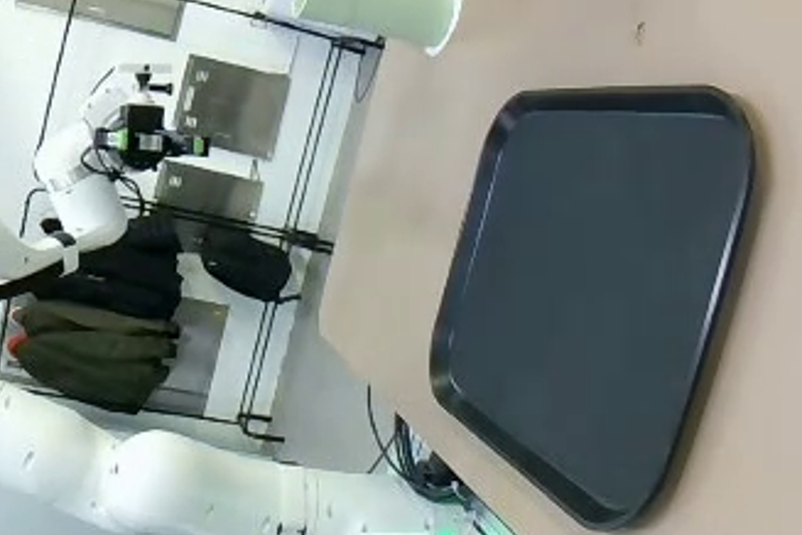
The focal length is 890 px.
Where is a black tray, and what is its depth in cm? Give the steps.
Pixel: (609, 202)
Edge pixels: (534, 480), (641, 90)
Size in pixels = sqrt((641 - 534)**2 + (480 - 90)**2) = 404 px
Actual size ~ 26.3 cm
Depth = focal length * actual size / size in pixels = 890 * 26.3 / 404 = 57.9 cm
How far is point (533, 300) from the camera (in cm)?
63.9
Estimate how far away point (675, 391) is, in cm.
46.5
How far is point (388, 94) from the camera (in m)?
1.047
